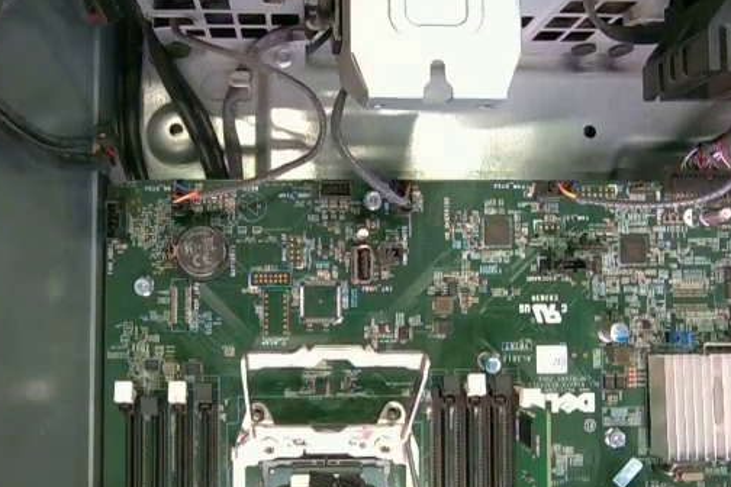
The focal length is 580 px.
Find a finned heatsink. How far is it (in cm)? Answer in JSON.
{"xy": [712, 400], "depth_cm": 23.0}
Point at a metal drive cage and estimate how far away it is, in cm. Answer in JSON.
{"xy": [421, 0], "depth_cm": 15.9}
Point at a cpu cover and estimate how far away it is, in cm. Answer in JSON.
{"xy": [334, 447], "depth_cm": 22.7}
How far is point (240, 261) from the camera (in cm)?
23.7
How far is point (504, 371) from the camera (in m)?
0.238
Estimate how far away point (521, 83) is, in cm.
25.7
